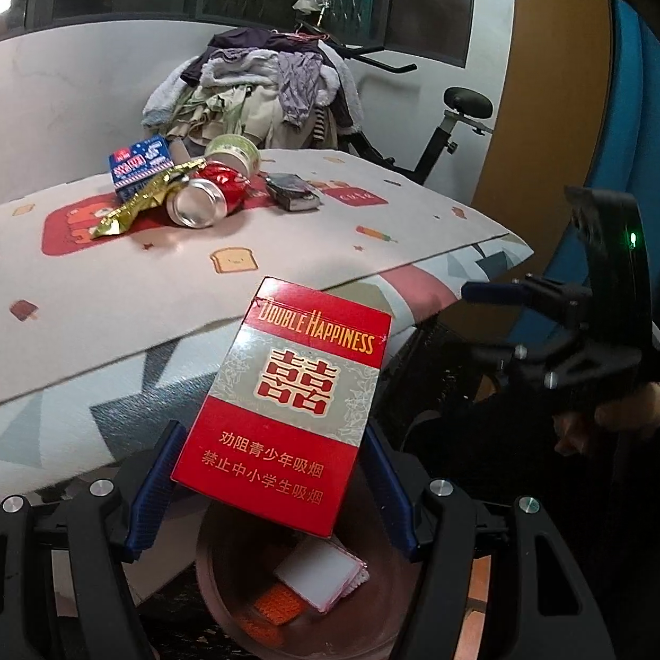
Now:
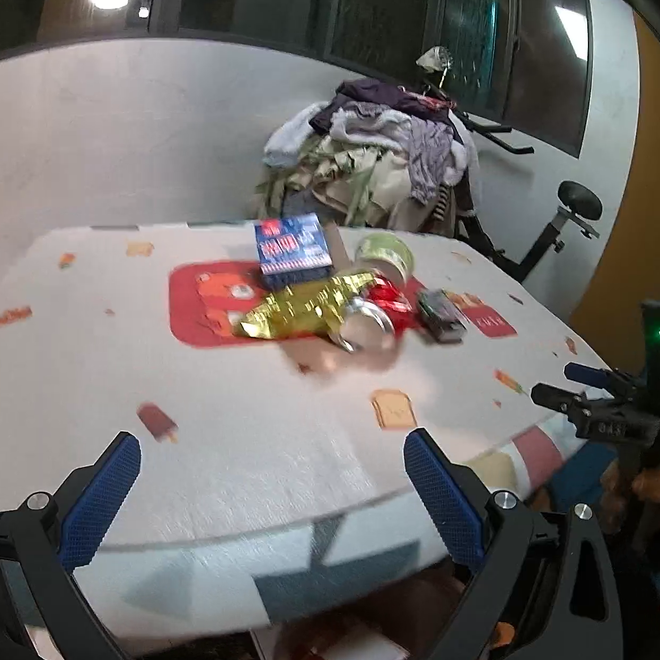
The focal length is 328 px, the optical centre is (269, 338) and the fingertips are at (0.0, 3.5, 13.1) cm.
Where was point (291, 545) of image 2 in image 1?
[126, 372]
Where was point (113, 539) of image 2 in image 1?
out of view
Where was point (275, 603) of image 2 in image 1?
[112, 431]
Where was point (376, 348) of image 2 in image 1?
[213, 217]
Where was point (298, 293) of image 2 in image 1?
[142, 193]
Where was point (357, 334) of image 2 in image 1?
[192, 209]
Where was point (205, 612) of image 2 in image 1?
[52, 452]
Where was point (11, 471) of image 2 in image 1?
out of view
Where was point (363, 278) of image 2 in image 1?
[194, 163]
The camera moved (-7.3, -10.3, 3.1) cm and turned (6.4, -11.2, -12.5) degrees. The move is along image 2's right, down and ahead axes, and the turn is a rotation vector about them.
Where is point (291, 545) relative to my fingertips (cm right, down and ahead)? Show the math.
In image 1: (126, 372)
Lens distortion: too large to triangulate
Depth: about 17.9 cm
Right of the camera: about 1.4 cm
Down from the camera: about 13.2 cm
From the fingertips = (right, down, depth) - fingertips = (1.4, 13.2, 17.9) - (0.0, 3.5, 13.1) = (1.4, 9.7, 4.8) cm
Would closing now pinch that exact spot? no
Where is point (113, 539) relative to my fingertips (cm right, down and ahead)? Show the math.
In image 1: out of view, so can't triangulate
Depth: about 16.1 cm
Right of the camera: about -9.9 cm
Down from the camera: about 12.7 cm
From the fingertips = (right, down, depth) - fingertips = (-9.9, 12.7, 16.1) - (0.0, 3.5, 13.1) = (-9.9, 9.2, 3.0) cm
Would closing now pinch that exact spot? no
